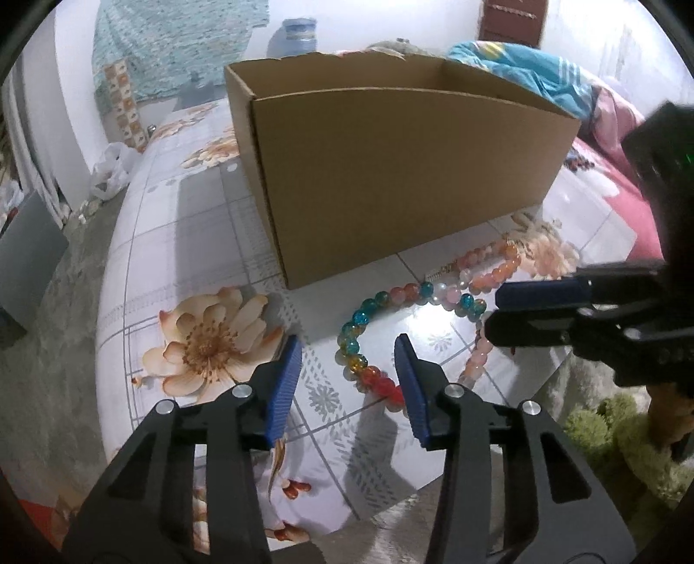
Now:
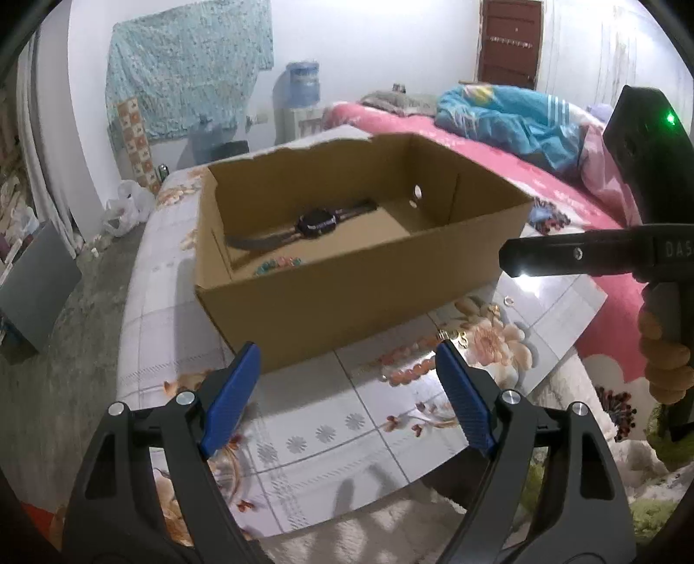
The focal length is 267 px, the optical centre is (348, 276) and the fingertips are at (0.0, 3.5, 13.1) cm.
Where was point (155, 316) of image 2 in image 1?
[150, 236]
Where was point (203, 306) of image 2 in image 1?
[253, 131]
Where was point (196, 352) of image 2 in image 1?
[204, 268]
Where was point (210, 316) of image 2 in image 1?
[259, 155]
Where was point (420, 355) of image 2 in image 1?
[495, 260]
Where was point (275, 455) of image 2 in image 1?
[337, 400]
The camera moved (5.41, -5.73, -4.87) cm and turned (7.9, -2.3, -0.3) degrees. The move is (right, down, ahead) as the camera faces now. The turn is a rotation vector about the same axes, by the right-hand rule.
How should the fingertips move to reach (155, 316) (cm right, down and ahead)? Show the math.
Same point in image 1: (150, 236)
Lens distortion: too large to triangulate
Estimated depth: about 24.6 cm
Right of the camera: about -22.3 cm
Down from the camera: about 4.7 cm
Offset = (right, down, depth) - fingertips = (-22.3, 4.7, 24.6) - (0.0, 3.5, 13.1) = (-22.3, 1.2, 11.5) cm
Between the fingers? no
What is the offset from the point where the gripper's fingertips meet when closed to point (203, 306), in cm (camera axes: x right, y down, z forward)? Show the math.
Same point in image 1: (253, 131)
Lens distortion: too large to triangulate
Estimated depth: about 13.9 cm
Right of the camera: about -8.5 cm
Down from the camera: about 1.8 cm
Offset = (right, down, depth) - fingertips = (-8.5, 1.8, 13.9) - (0.0, 3.5, 13.1) = (-8.5, -1.7, 0.8) cm
Between the fingers? no
